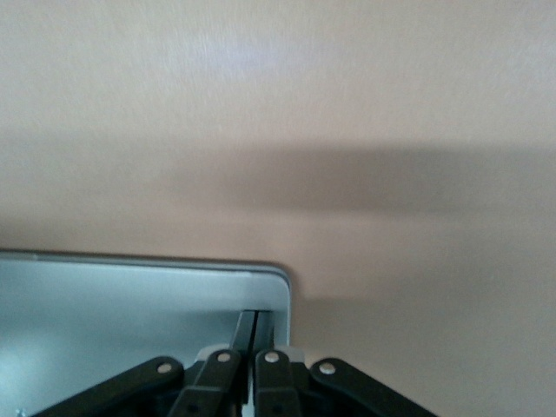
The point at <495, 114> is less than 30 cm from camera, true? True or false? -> True.
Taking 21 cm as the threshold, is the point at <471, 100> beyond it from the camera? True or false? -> False.
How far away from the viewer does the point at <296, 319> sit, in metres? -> Roughly 0.170 m.
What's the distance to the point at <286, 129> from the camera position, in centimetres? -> Roughly 14.5 cm.
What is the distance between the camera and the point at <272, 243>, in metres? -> Roughly 0.160 m.
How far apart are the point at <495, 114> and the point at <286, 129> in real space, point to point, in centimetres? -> Roughly 8.8 cm.
